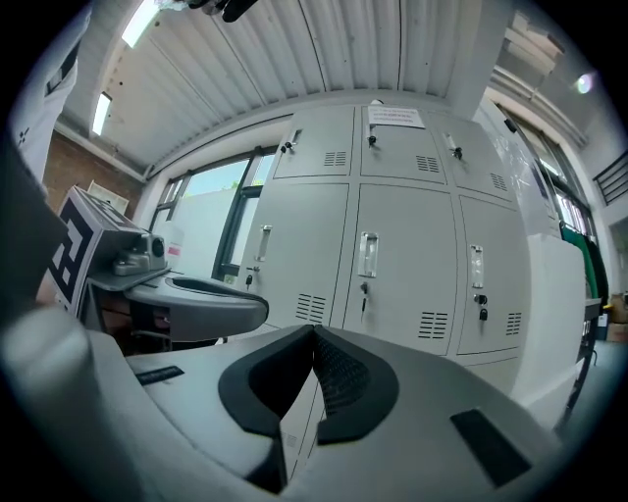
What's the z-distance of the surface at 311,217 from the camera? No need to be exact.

395 millimeters or so.

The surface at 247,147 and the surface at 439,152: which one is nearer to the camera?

The surface at 439,152, I think.

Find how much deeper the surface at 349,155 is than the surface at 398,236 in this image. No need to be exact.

The surface at 349,155 sits 92 millimeters further back.

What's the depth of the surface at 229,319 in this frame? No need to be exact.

91 millimeters, roughly.

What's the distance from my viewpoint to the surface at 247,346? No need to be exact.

I'd estimate 68 millimeters.

